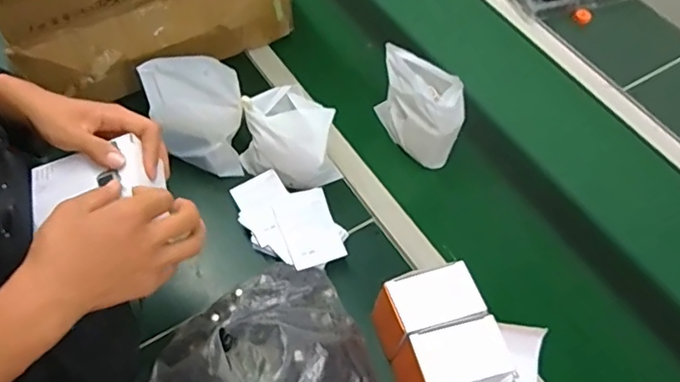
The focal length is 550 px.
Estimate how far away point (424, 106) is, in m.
0.778
